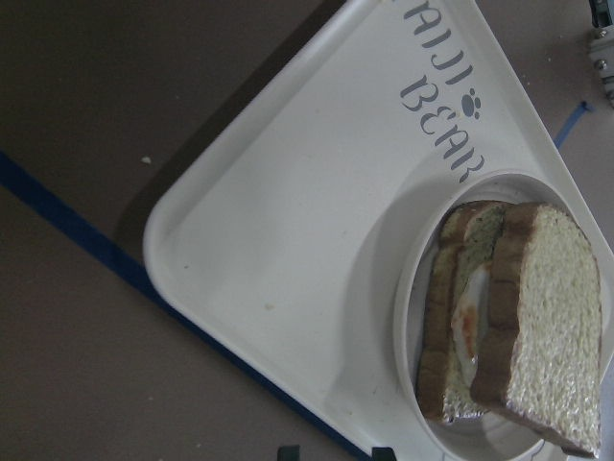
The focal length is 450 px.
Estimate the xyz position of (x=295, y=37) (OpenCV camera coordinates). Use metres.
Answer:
(-0.007, -0.104, 0.238)

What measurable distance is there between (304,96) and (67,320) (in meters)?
0.16

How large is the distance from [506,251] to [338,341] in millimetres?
112

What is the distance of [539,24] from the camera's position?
34.7 cm

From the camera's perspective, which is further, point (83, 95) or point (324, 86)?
point (324, 86)

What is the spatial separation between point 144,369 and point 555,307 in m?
0.23

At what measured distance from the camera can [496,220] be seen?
280 millimetres

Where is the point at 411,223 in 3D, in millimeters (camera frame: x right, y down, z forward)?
(66, -6, 285)

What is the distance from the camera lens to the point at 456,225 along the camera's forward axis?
0.28 meters

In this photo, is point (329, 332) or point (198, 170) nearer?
point (198, 170)

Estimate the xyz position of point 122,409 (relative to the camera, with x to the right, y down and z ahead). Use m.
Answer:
(-0.083, 0.079, 0.199)

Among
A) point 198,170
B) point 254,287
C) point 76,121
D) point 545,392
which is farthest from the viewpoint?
point 545,392

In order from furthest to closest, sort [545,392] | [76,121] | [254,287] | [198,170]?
[545,392] → [254,287] → [198,170] → [76,121]

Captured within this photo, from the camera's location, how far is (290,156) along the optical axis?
23.8 cm

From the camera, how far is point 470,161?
311 mm

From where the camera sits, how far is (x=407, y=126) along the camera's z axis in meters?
0.28

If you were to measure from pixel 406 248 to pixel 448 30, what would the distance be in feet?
0.49

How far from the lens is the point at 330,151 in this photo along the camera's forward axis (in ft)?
0.82

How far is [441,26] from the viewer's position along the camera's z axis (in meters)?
0.29

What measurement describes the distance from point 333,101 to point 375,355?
15.2 cm

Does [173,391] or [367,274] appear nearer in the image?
[173,391]

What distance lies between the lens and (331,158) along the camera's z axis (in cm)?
25.1

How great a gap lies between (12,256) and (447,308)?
0.22 metres
